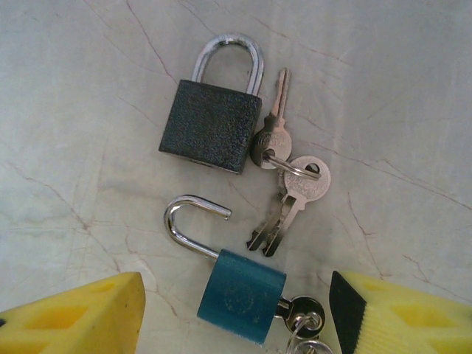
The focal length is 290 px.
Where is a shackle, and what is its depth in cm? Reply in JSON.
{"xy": [240, 40], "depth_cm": 10.8}
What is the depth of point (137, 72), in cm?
12.2
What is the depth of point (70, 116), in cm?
12.5
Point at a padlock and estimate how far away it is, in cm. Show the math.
Location: (212, 121)
Endpoints: (179, 86), (260, 110)
Apparent size = √((260 − 179)² + (110 − 86)²) = 84 px
Physical size ≈ 3.1 cm
Depth = focal length × physical size / apparent size = 290 × 3.1 / 84 = 10.7 cm
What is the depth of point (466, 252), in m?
0.095
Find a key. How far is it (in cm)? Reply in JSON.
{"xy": [273, 138], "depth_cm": 10.7}
